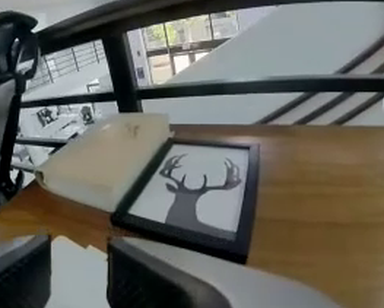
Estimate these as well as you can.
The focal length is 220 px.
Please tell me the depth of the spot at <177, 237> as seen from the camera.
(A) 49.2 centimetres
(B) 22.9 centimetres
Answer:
B
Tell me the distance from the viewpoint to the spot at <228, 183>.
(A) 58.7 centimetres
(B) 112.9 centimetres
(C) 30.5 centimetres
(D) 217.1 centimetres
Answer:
C
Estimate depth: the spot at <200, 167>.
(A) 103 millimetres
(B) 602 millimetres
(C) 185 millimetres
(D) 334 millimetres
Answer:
D
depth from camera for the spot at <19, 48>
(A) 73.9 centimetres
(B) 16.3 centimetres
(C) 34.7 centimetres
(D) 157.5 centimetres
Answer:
C
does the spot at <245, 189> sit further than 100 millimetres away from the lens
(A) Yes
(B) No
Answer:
A
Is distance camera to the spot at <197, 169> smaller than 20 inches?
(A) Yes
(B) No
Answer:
A
